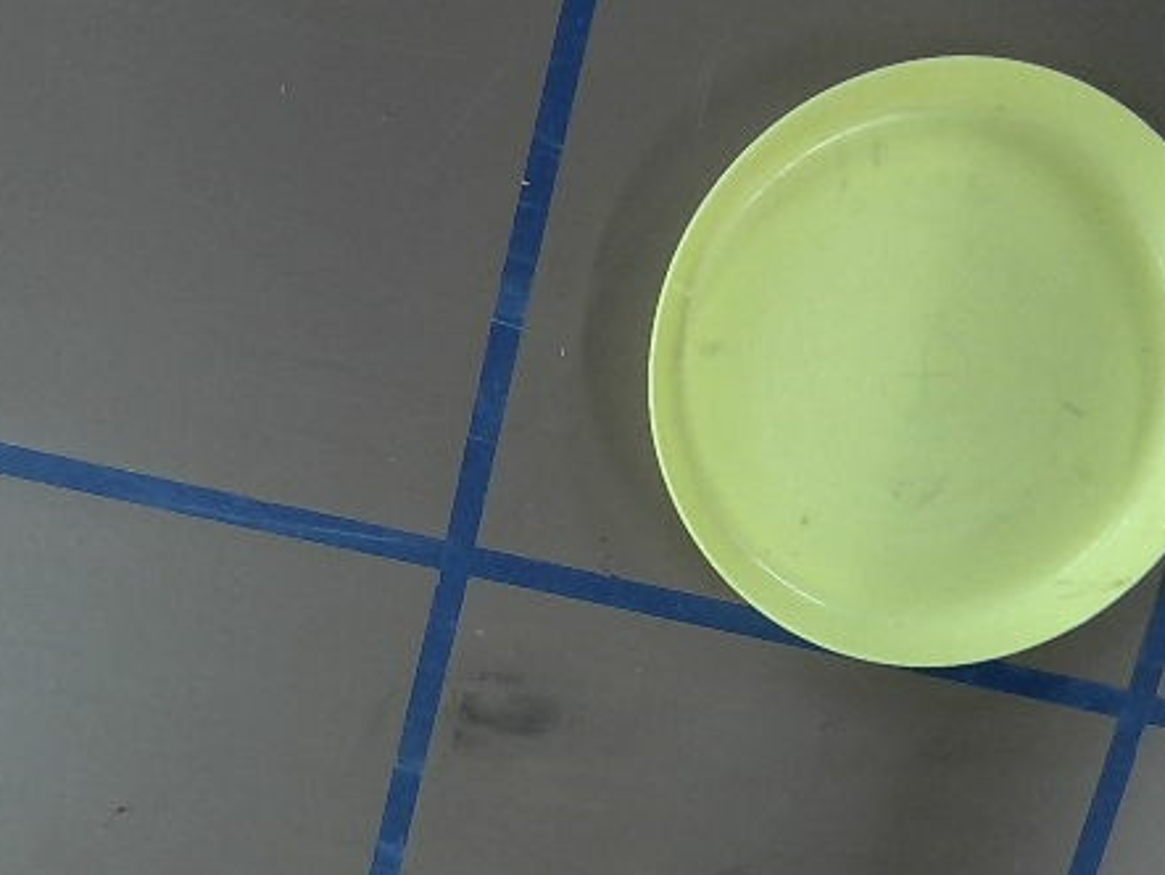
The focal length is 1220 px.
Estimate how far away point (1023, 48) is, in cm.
37.6
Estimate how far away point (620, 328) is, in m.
0.390
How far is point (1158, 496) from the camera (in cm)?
39.2
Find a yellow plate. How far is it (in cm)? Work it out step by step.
Pixel: (944, 365)
Edge pixels: (946, 59), (946, 662)
Size in the image = 662 − 59 = 603 px
True size ≈ 18.5 cm
Depth = focal length × true size ÷ size in the image = 1220 × 18.5 ÷ 603 = 37.4 cm
